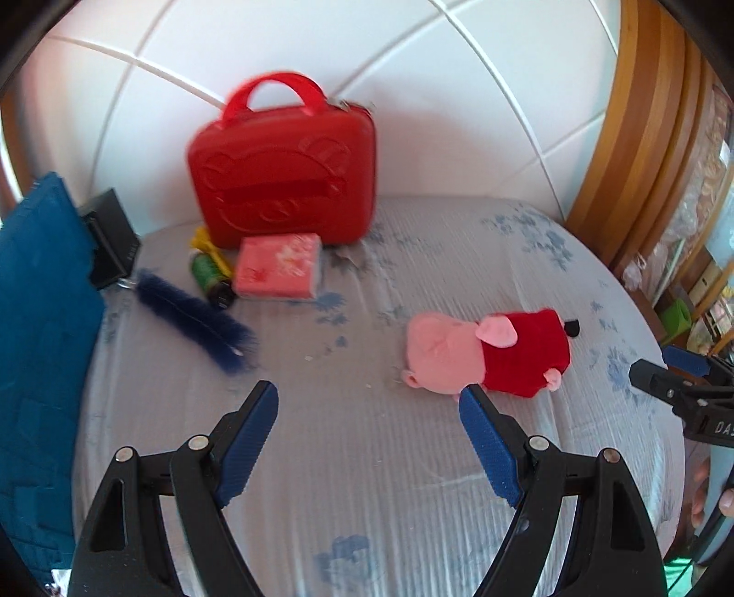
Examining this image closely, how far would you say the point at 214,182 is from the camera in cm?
35.6

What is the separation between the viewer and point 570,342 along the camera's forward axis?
35.3 centimetres

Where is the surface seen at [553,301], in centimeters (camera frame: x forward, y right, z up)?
(40.5, 31.5, 1.4)

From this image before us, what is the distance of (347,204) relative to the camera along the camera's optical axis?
405 millimetres

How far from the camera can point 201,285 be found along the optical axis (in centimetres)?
38.4

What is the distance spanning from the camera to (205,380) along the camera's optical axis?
0.315m

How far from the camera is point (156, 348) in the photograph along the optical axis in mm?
337

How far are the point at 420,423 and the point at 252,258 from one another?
1.020 ft

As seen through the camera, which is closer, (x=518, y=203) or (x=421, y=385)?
(x=421, y=385)

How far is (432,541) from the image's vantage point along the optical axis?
20.9 cm

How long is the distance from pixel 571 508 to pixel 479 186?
660mm

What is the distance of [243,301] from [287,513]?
0.977 ft

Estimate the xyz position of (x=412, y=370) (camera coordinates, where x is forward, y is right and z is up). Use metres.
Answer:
(0.308, 0.049, -0.068)

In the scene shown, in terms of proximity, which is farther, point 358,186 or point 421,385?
point 358,186

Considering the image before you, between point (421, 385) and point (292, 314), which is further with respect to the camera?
point (292, 314)

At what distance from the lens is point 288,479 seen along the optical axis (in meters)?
0.250

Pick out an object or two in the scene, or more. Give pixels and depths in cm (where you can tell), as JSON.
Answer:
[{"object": "white tiled wall", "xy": [413, 69], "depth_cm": 37.6}, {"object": "red case", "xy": [282, 174], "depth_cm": 35.8}, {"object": "blue crate", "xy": [41, 321]}]

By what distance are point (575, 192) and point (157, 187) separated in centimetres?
110.1
